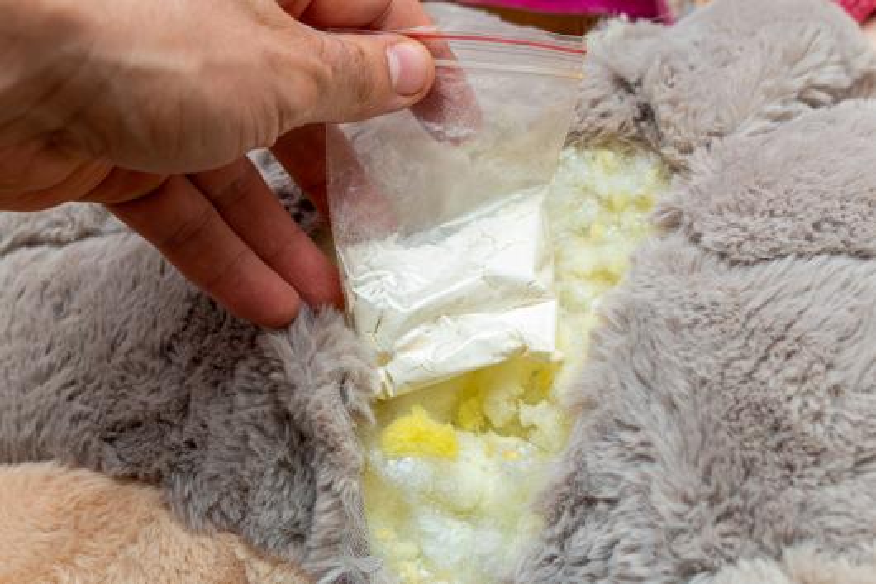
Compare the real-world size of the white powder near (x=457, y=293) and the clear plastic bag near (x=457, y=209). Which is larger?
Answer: clear plastic bag
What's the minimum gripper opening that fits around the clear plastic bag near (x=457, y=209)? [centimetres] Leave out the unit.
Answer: 6.5
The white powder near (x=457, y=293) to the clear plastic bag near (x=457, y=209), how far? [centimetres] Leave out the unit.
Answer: 3.0
